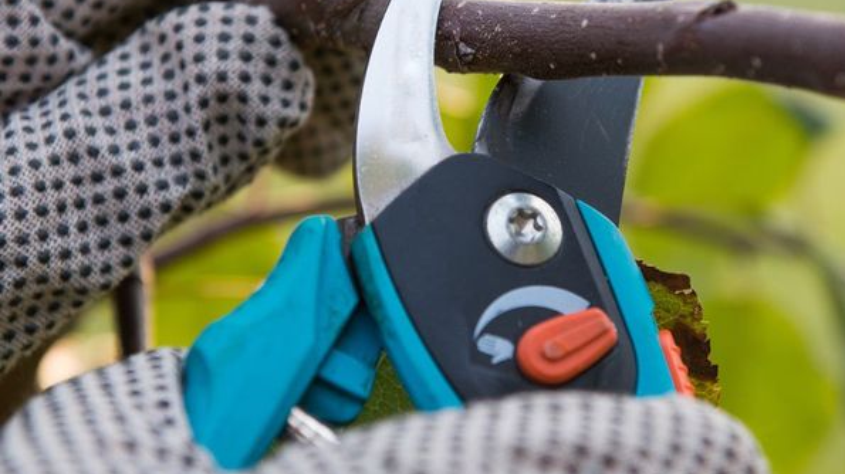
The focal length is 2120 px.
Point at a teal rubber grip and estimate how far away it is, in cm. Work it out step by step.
Location: (269, 346)
Edge pixels: (206, 449), (337, 224)
Size in pixels = √((337 - 206)² + (449 - 224)²) = 260 px
Actual size ≈ 5.0 cm
Distance = focal length × actual size / size in pixels = 2120 × 5.0 / 260 = 40.8 cm
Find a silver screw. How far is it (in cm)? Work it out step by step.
Location: (524, 229)
Edge pixels: (490, 205), (555, 251)
Size in pixels = √((555 - 490)² + (251 - 205)²) = 80 px
Actual size ≈ 1.6 cm
Distance = focal length × actual size / size in pixels = 2120 × 1.6 / 80 = 42.4 cm
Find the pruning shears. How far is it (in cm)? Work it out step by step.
Location: (443, 250)
Edge pixels: (222, 463), (639, 80)
Size in pixels = √((639 - 222)² + (463 - 80)²) = 566 px
Actual size ≈ 11.3 cm
Distance = focal length × actual size / size in pixels = 2120 × 11.3 / 566 = 42.3 cm
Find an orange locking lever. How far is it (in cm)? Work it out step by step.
Location: (565, 345)
Edge pixels: (519, 368), (612, 324)
Size in pixels = √((612 - 519)² + (368 - 324)²) = 103 px
Actual size ≈ 2.0 cm
Distance = focal length × actual size / size in pixels = 2120 × 2.0 / 103 = 41.2 cm
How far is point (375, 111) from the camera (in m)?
0.44
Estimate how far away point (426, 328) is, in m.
0.41
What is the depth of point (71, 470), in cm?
38.6
